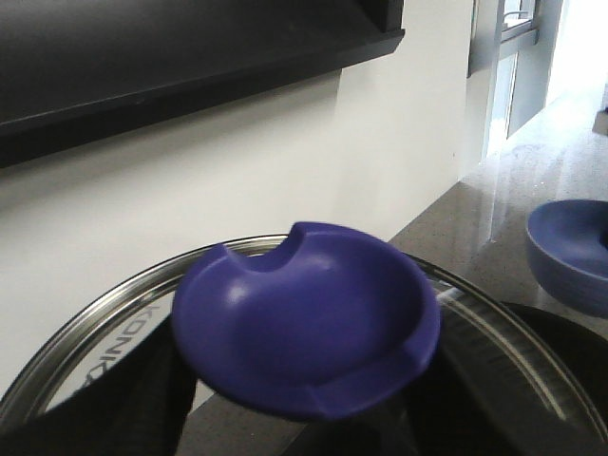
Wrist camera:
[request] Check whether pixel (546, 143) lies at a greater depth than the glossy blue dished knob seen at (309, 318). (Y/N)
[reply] Y
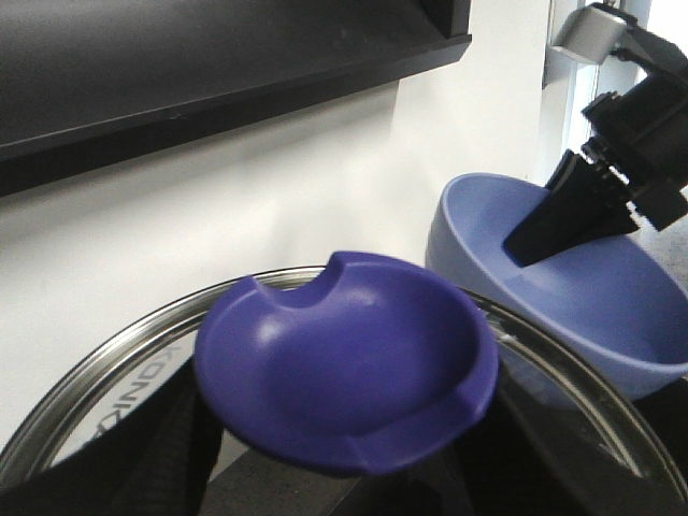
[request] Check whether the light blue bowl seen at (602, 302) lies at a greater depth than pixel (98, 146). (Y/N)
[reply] Y
